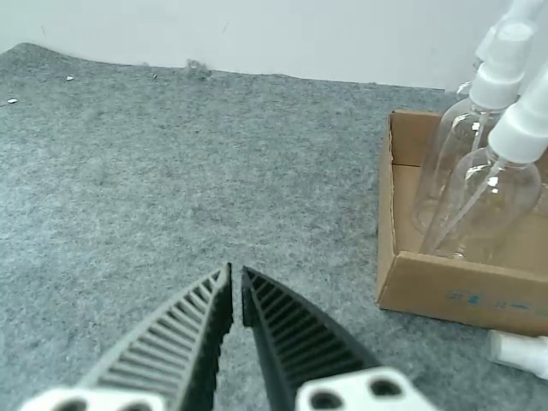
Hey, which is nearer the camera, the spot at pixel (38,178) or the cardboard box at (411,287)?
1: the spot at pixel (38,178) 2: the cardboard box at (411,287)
2
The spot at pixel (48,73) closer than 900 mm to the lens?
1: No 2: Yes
2
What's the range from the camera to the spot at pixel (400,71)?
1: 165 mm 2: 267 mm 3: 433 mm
3
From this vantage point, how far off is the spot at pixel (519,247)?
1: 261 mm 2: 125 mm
1
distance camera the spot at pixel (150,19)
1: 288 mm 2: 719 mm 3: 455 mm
3
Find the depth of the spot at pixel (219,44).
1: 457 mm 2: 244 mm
1
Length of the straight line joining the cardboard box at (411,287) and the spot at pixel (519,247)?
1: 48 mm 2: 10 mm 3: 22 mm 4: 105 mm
4
